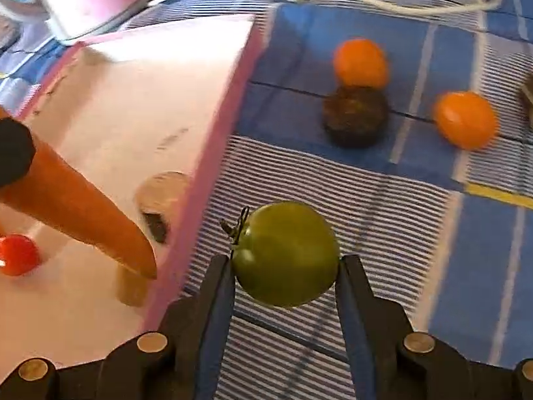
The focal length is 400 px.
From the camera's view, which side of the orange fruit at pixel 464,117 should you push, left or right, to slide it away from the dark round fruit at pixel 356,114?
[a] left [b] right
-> a
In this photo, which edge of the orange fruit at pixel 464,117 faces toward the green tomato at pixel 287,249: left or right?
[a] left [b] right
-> a
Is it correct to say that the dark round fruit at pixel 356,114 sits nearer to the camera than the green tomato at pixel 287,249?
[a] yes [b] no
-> b
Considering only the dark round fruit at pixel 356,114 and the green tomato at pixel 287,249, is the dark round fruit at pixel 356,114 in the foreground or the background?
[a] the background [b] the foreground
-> a
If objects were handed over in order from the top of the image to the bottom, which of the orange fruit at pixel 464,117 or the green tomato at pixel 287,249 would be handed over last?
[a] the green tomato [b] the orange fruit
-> a
